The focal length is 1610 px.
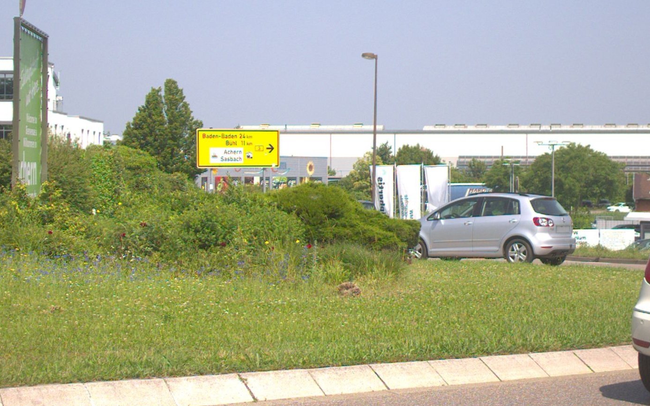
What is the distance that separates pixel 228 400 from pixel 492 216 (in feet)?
82.8

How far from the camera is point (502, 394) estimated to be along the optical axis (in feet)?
34.1

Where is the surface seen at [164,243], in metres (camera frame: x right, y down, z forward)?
(-1.72, 0.43, 17.23)

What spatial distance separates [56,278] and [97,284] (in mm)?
365

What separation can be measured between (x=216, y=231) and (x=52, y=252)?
2231mm

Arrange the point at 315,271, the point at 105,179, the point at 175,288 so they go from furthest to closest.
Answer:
1. the point at 105,179
2. the point at 315,271
3. the point at 175,288

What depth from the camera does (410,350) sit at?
36.7ft

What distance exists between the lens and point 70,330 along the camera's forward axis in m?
11.6

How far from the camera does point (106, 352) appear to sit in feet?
34.9

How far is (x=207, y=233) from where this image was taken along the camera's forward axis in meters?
17.9

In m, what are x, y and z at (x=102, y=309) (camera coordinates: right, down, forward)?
(-1.81, 0.87, 13.08)

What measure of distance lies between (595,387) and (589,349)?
1154mm

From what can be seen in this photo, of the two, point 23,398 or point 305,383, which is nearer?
point 23,398

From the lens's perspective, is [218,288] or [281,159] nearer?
[218,288]

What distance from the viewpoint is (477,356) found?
36.9 feet

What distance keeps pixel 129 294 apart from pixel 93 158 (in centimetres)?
4850

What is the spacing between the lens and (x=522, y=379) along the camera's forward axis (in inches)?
435

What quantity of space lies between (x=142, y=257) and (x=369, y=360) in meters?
6.01

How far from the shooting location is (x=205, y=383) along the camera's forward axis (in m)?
9.69

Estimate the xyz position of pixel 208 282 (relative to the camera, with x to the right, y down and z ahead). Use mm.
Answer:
(-1088, 739, 14987)

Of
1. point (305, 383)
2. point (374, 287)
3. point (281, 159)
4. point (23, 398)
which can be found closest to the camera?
point (23, 398)

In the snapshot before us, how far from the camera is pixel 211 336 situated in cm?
1166

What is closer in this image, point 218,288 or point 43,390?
point 43,390
